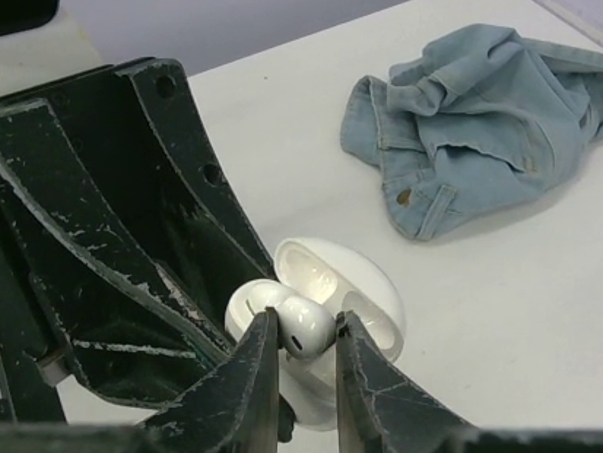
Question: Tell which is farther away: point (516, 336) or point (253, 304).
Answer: point (516, 336)

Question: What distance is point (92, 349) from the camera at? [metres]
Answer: 0.186

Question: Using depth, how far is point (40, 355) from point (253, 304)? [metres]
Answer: 0.091

